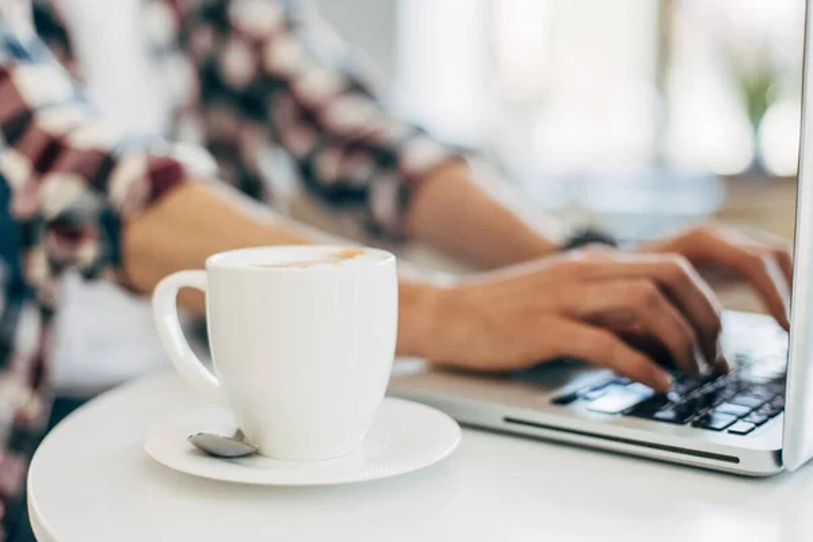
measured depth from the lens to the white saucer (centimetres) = 67.7
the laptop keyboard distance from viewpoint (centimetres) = 75.3
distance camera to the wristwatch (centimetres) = 104.9
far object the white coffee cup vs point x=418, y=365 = point x=418, y=365
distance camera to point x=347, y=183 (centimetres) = 126.0
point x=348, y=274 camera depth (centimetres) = 66.3
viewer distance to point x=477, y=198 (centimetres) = 118.2
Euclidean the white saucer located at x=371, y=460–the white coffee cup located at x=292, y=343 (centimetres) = 7.1
